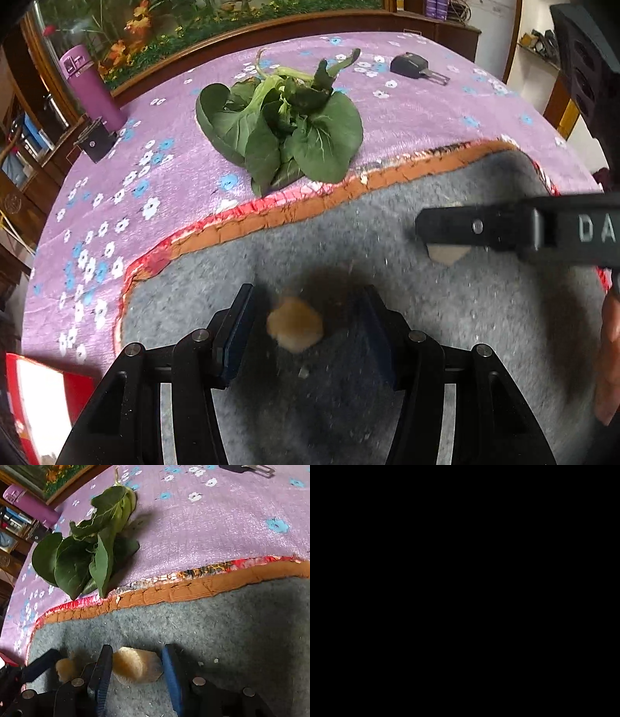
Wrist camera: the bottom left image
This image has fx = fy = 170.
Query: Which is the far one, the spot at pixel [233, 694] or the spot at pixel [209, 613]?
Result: the spot at pixel [209, 613]
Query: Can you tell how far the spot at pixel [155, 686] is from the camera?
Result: ~4.5in
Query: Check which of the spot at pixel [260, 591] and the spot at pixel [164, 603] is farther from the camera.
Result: the spot at pixel [164, 603]
